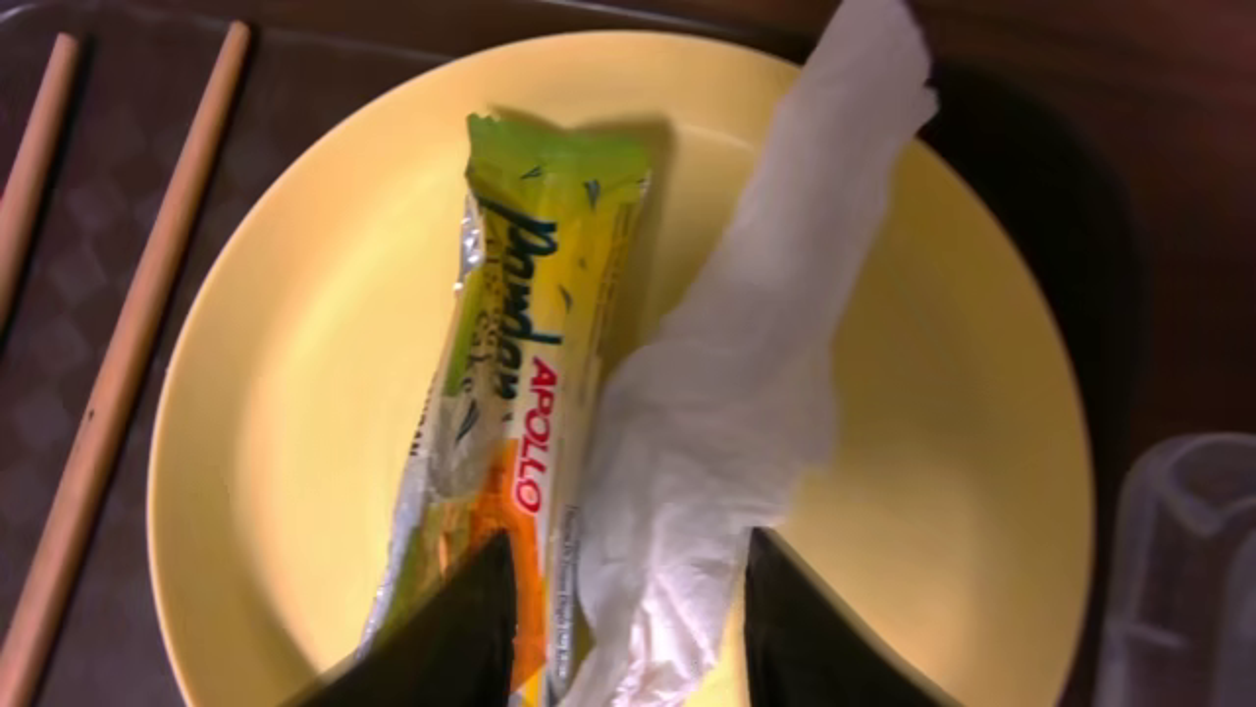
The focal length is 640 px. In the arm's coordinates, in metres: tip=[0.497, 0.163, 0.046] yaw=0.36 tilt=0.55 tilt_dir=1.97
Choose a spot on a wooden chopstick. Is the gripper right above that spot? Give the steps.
Wooden chopstick: at (59, 556)
Going straight down, the gripper lands at: (626, 544)
Gap right in the picture ~ -0.129 m
Gap up in the picture ~ -0.007 m
Picture right, in the arm's axes = (cos(yaw), sin(yaw)) = (cos(0.36), sin(0.36)) = (0.936, 0.352)
Picture up, in the arm's axes = (-sin(yaw), cos(yaw)) = (-0.352, 0.936)
Move = gap right * picture right + gap up * picture up = -0.129 * (0.936, 0.352) + (-0.007) * (-0.352, 0.936) = (-0.118, -0.052) m
New position = tip + move = (0.497, 0.163) + (-0.118, -0.052) = (0.379, 0.111) m
Length of the move = sqrt((-0.118)**2 + (-0.052)**2) = 0.129 m
Lined up (within 0.02 m)? 0.129 >= 0.02, so no
